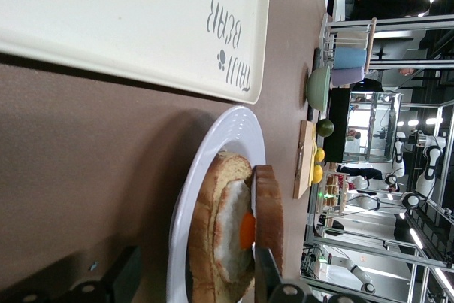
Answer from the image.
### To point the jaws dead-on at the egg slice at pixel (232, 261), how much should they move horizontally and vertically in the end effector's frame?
2.3 cm to the right, then 2.3 cm down

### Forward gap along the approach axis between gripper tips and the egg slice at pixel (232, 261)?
about 6.2 cm

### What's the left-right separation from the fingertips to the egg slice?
2.3 cm to the right

